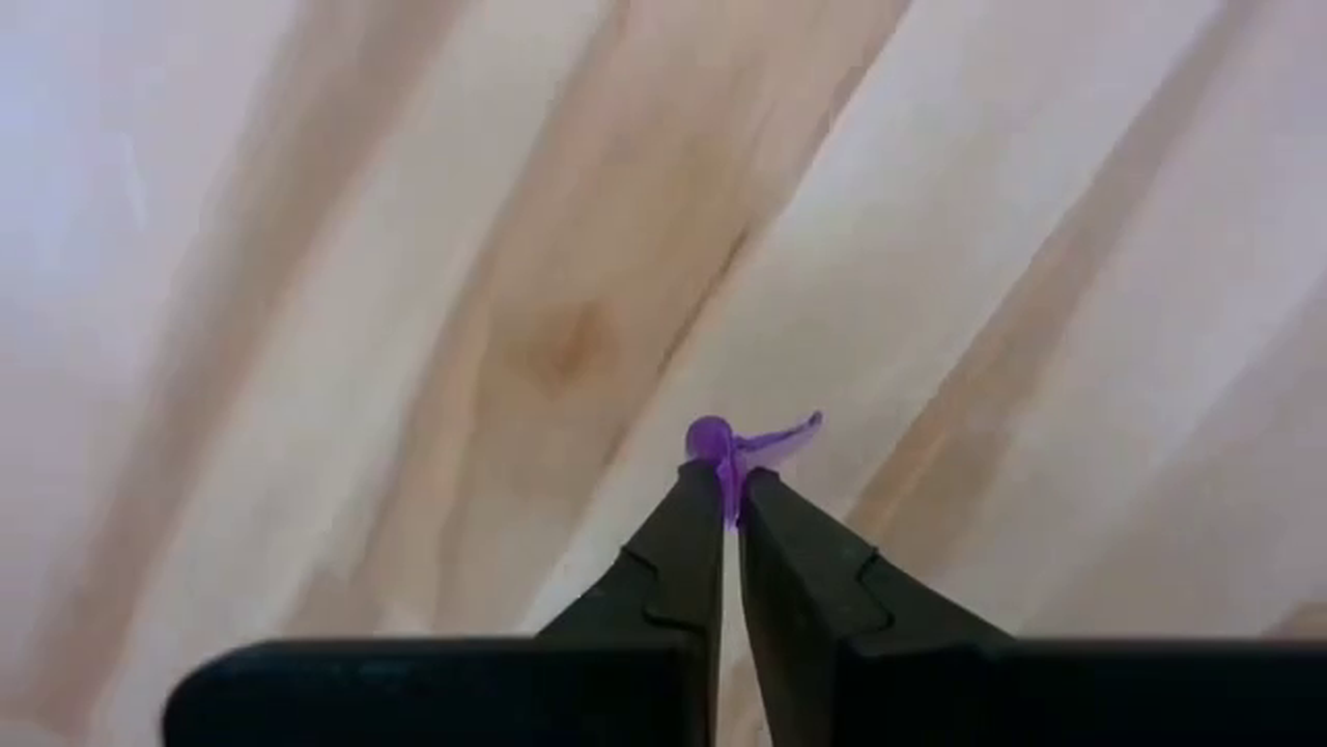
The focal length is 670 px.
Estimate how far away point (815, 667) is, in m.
0.07
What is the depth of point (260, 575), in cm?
13.9
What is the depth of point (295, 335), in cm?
12.5
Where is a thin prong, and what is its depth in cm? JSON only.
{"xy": [788, 434], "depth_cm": 12.9}
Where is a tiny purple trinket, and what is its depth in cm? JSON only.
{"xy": [730, 440], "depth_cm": 12.7}
